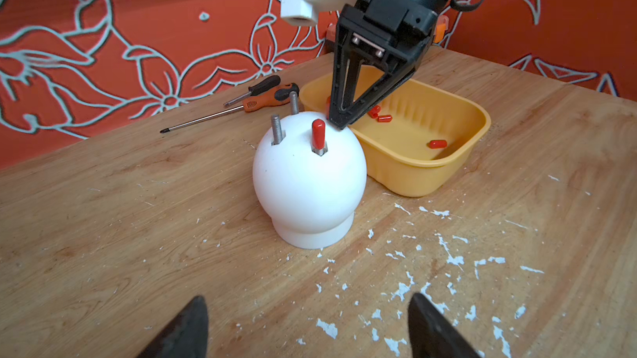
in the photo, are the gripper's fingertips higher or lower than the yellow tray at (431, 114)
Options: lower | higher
lower
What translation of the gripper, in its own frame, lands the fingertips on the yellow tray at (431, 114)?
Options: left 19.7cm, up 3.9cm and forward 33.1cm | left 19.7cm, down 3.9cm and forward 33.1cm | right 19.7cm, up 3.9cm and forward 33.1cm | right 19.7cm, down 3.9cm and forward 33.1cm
right 19.7cm, down 3.9cm and forward 33.1cm
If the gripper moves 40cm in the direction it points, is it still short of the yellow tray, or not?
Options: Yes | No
No
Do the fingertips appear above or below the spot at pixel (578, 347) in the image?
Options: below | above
above
